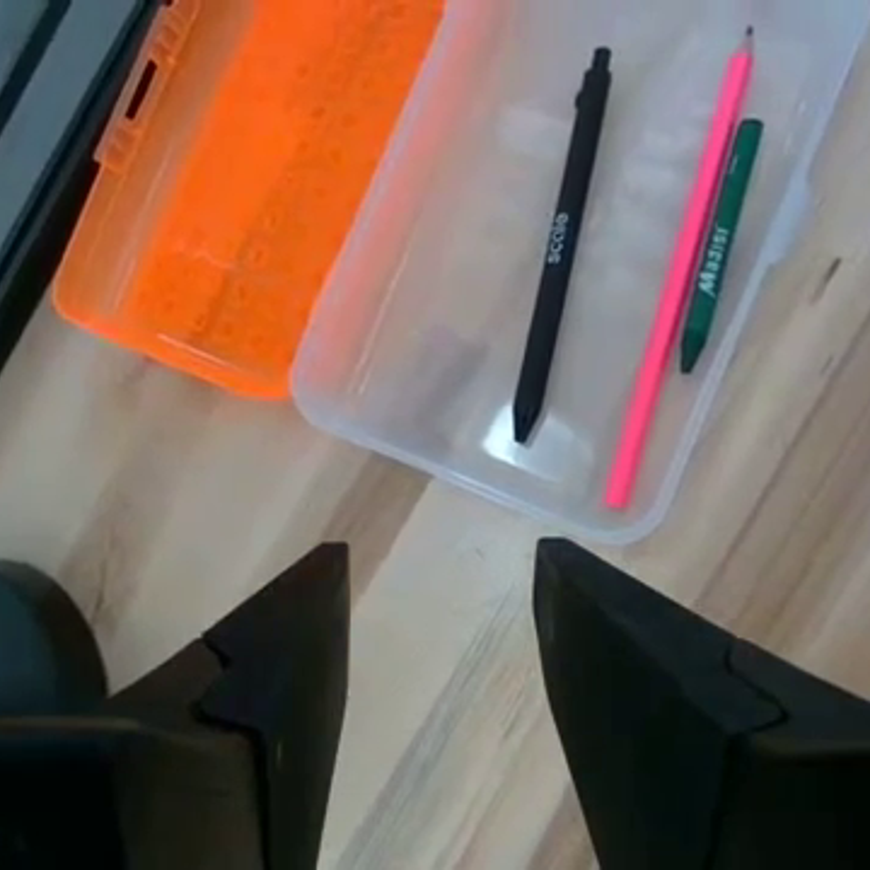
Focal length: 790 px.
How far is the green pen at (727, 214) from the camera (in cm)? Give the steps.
Real size ~ 8.8 cm
Edge pixels: (684, 369), (754, 118)
Apparent size = sqrt((754 - 684)**2 + (369 - 118)**2) = 261 px
Distance = focal length * real size / apparent size = 790 * 8.8 / 261 = 26.6 cm
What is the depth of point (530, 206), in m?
0.291
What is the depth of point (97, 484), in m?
0.352
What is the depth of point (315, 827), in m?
0.082
